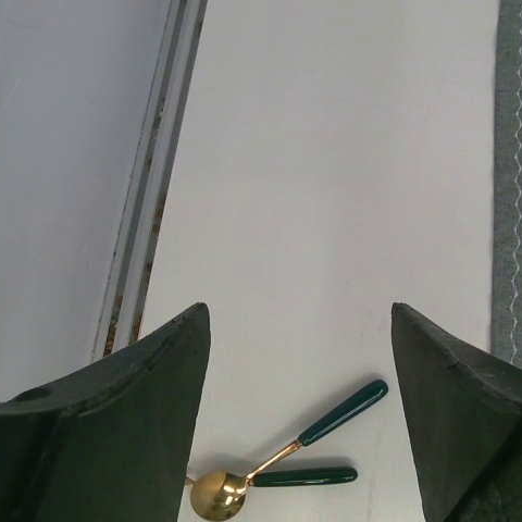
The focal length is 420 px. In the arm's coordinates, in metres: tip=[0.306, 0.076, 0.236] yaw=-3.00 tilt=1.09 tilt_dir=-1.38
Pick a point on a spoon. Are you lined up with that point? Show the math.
Spoon: pixel (219, 492)
Where the gripper would land if lowered vertically: (330, 335)
Offset right in the picture: about -0.094 m
Offset up in the picture: about -0.127 m
Picture right, in the arm's axes = (cos(yaw), sin(yaw)) = (cos(-3.00), sin(-3.00)) = (-0.990, -0.141)
Picture up, in the arm's axes = (-sin(yaw), cos(yaw)) = (0.141, -0.990)
Move = offset right * picture right + offset up * picture up = -0.094 * (-0.990, -0.141) + (-0.127) * (0.141, -0.990) = (0.075, 0.139) m
New position = tip + move = (0.306, 0.076) + (0.075, 0.139) = (0.381, 0.215) m
Length of the move = sqrt(0.075^2 + 0.139^2) = 0.158 m
Lined up (within 0.02 m)? 0.158 >= 0.02, so no
